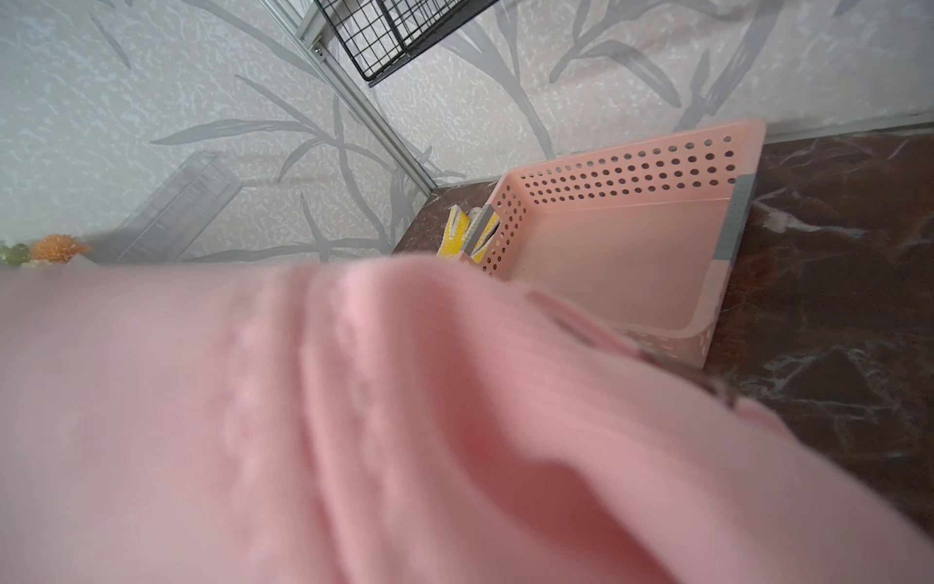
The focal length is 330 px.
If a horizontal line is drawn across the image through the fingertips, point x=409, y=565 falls below it.
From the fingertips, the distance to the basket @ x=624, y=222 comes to 40.1 cm.
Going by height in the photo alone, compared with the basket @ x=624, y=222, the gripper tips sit lower.
